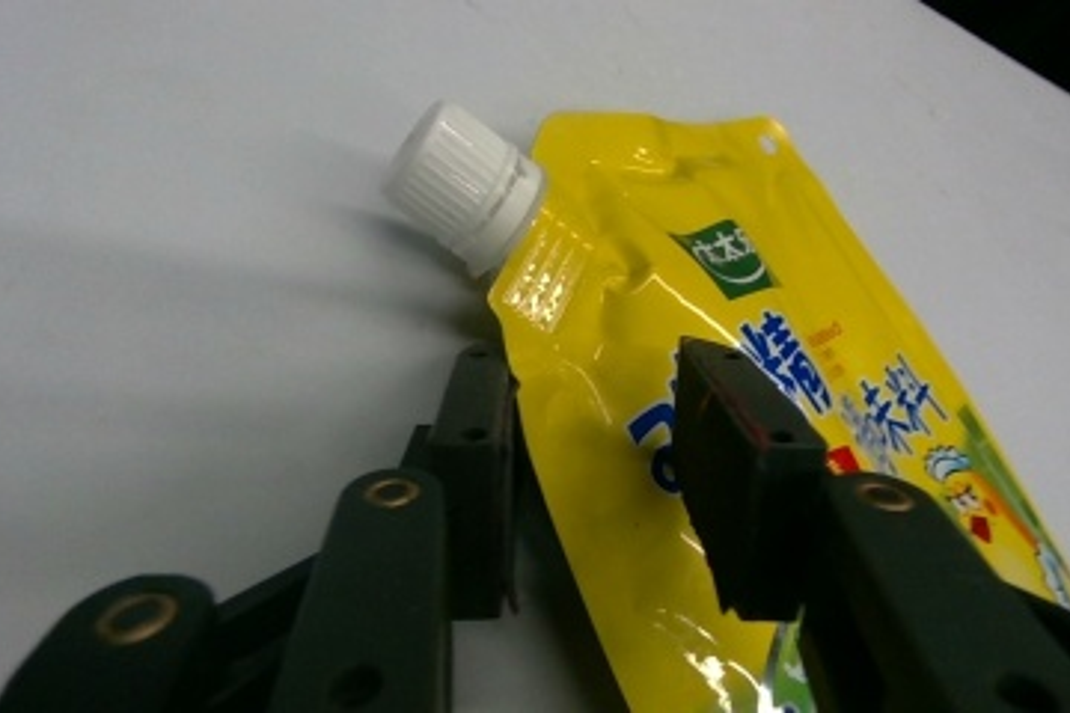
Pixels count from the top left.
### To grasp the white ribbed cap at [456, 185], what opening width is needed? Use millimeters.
20 millimeters

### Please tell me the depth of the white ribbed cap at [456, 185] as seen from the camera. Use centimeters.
8.9 centimeters

